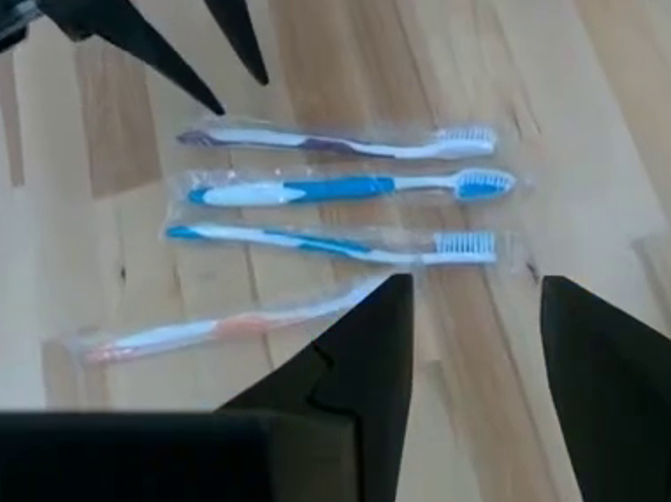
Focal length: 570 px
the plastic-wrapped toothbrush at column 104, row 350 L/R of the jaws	left
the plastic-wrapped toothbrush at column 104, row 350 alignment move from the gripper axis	left by 19.1 cm, then down by 13.6 cm
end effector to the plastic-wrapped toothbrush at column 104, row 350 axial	17.4 cm
